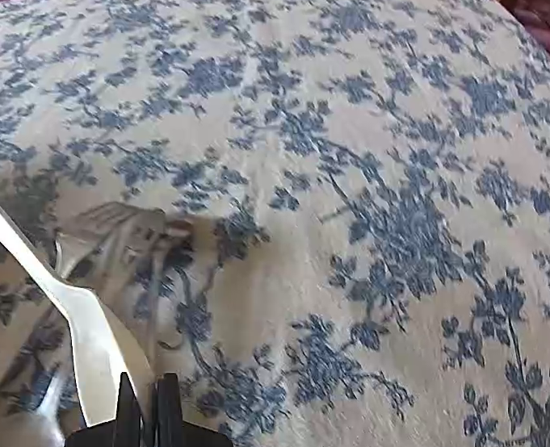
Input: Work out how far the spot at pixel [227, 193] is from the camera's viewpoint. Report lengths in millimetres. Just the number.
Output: 285
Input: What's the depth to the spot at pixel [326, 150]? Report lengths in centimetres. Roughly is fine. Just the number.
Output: 32
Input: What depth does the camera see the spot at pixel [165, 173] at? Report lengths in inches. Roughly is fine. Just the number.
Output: 12
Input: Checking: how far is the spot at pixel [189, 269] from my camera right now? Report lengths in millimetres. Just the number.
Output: 245
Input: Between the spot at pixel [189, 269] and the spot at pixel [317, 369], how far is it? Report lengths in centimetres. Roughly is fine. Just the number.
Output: 8
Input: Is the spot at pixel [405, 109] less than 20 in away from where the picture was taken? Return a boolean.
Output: true
